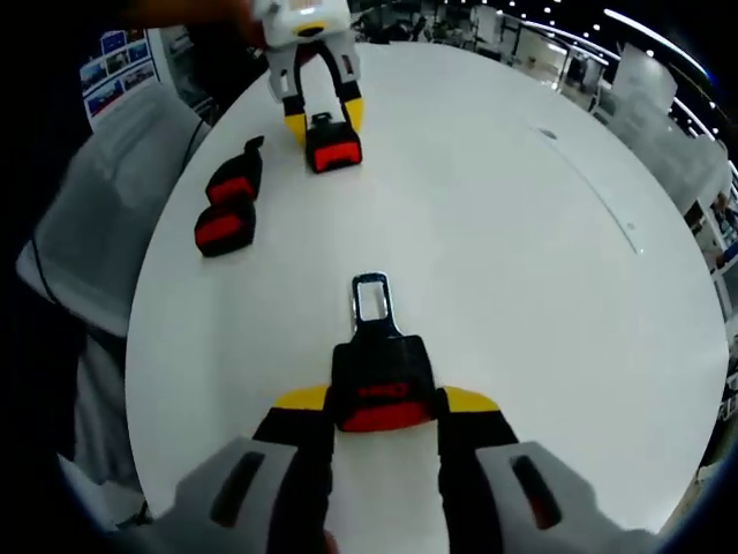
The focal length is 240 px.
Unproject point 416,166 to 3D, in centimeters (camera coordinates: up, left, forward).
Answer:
(11.7, -4.1, 22.4)

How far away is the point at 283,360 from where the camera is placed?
0.454 feet

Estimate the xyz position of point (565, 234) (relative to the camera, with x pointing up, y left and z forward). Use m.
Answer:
(0.047, -0.185, 0.183)

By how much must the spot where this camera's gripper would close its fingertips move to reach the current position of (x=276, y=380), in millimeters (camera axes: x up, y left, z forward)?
(2, 65, 7)

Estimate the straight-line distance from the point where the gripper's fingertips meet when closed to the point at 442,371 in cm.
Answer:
3.7

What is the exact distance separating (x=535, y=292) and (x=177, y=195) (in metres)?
0.416

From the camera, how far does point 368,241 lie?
179 mm

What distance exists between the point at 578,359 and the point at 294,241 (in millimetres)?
237

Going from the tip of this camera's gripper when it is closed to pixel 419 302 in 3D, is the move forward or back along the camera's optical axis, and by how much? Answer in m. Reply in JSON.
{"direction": "forward", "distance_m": 0.030}

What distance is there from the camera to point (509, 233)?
0.182 metres

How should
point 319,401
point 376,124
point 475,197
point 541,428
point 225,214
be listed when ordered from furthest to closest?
point 376,124 → point 475,197 → point 225,214 → point 541,428 → point 319,401

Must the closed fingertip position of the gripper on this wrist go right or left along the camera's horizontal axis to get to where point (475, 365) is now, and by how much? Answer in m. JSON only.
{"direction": "right", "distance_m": 0.056}

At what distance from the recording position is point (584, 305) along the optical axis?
0.486 ft

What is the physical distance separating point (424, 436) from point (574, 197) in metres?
0.304

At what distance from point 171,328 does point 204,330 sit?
4.2 cm

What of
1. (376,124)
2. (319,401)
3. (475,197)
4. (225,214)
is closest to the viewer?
(319,401)

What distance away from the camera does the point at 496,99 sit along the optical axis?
0.368 meters

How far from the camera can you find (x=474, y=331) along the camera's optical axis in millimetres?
144

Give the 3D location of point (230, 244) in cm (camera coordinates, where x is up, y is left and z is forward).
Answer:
(3.0, 11.4, 16.5)

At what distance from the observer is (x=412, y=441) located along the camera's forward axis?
0.115m

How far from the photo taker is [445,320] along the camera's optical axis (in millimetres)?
149

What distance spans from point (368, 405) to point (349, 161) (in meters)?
0.206

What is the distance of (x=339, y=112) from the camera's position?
0.989ft

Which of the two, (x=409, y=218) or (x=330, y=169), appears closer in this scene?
(x=409, y=218)

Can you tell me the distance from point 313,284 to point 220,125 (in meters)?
0.453

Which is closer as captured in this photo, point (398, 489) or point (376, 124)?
point (398, 489)
